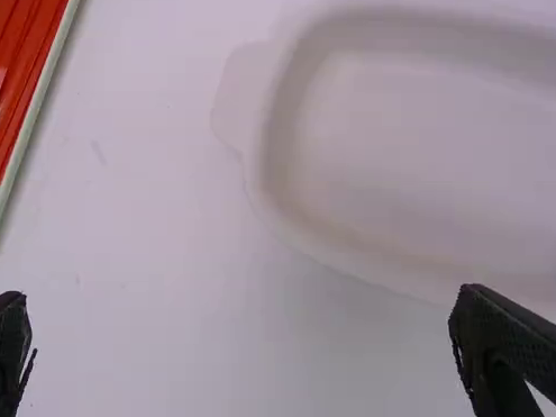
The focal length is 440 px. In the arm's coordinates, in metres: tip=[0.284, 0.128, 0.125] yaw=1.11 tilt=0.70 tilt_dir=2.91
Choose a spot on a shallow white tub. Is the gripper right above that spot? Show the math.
Shallow white tub: pixel (431, 147)
Going straight down, the gripper lands at: (297, 276)
Gap right in the image ≈ 0.077 m
Gap up in the image ≈ 0.070 m
Image right, in the arm's axes = (cos(yaw), sin(yaw)) = (cos(1.11), sin(1.11)) = (0.445, 0.896)
Image up, in the arm's axes = (-sin(yaw), cos(yaw)) = (-0.896, 0.445)
Move = gap right × image right + gap up × image up = 0.077 × (0.445, 0.896) + 0.070 × (-0.896, 0.445) = (-0.028, 0.100) m
Target = tip + move = (0.284, 0.128) + (-0.028, 0.100) = (0.256, 0.228) m
Length of the move = √((-0.028)² + 0.100²) = 0.104 m
Lined up (within 0.02 m)? 0.104 ≥ 0.02, so no
